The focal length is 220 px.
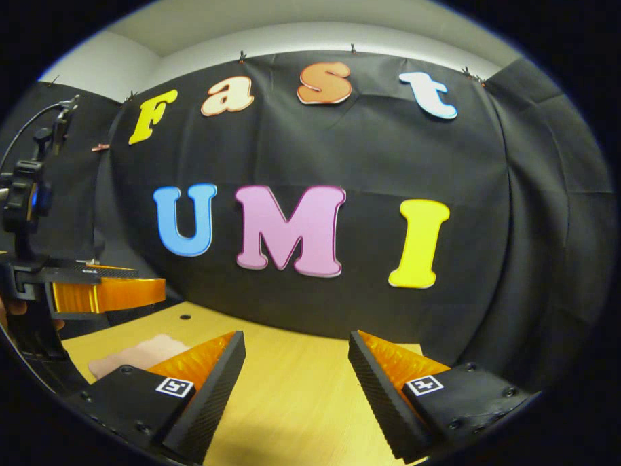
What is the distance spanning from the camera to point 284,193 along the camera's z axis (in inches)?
26.46

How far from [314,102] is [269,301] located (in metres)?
0.842

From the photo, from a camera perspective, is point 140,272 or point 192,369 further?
point 140,272

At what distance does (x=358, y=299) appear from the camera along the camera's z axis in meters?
0.677

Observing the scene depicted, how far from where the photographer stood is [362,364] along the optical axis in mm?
108

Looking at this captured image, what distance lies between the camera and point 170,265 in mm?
780

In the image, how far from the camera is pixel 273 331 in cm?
77.5

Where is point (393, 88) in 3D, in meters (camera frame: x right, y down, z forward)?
(0.328, -0.612, 0.594)

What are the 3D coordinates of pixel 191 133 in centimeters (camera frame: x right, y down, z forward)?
(-47.7, -47.4, 70.6)

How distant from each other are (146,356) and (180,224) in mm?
590

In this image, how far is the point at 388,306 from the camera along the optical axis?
2.170ft

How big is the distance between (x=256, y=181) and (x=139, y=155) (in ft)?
2.108

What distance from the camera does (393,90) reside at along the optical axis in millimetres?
595

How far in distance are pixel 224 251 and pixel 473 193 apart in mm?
917

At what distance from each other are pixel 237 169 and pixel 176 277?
594mm

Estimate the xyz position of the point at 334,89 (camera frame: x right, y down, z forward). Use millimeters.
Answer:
(102, -603, 634)

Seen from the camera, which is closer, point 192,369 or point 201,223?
point 192,369

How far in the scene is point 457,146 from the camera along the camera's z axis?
57.6 centimetres

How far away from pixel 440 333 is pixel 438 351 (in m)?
0.115

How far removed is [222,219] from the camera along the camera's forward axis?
716mm

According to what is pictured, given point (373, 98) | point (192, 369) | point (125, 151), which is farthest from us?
point (125, 151)

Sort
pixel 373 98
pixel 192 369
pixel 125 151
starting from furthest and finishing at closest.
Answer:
pixel 125 151 > pixel 373 98 > pixel 192 369

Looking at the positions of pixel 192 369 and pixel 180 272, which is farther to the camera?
pixel 180 272
